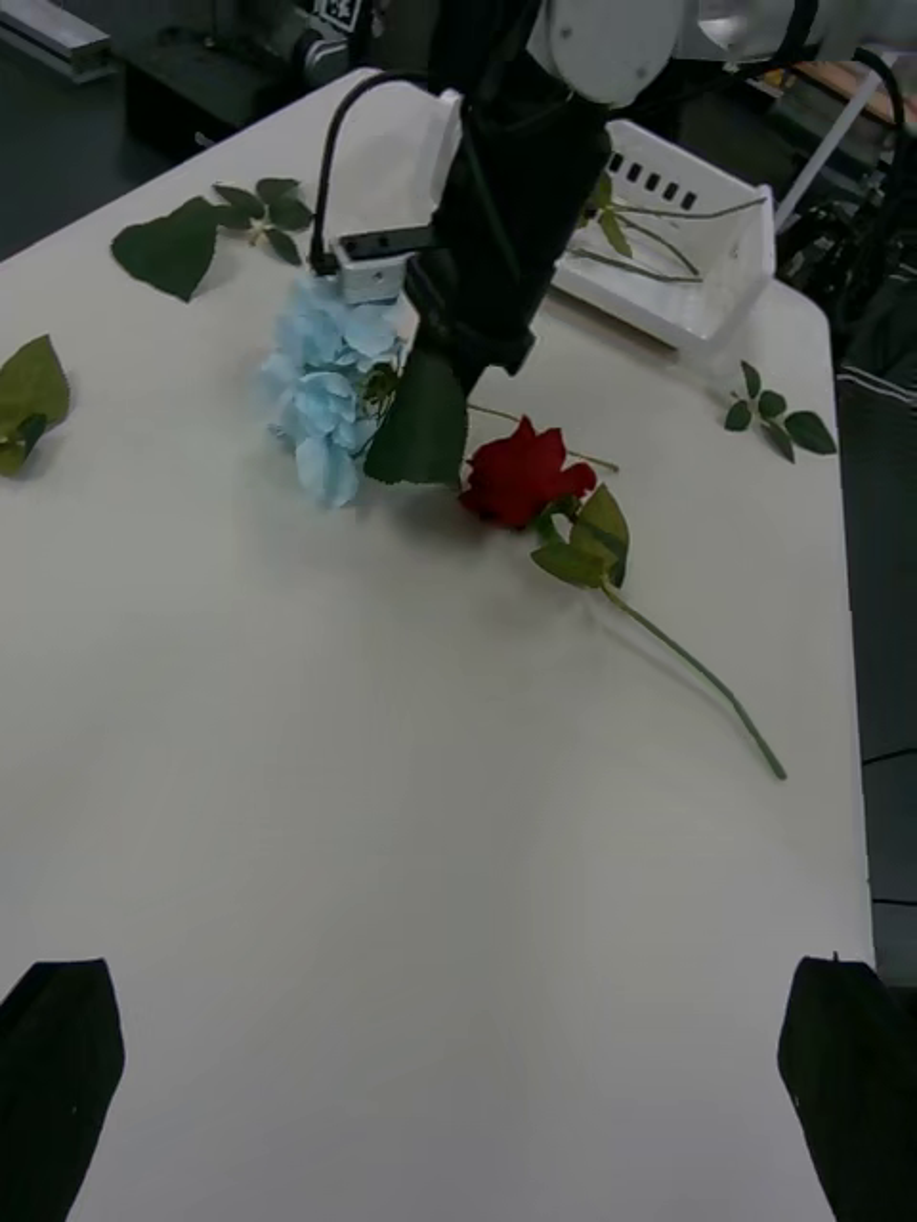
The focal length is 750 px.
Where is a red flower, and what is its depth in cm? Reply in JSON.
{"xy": [520, 472], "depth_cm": 51.0}
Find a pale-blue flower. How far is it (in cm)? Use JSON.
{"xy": [325, 384], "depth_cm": 45.5}
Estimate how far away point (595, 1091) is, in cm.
34.9
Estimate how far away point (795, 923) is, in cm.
43.9
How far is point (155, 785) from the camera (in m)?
0.36
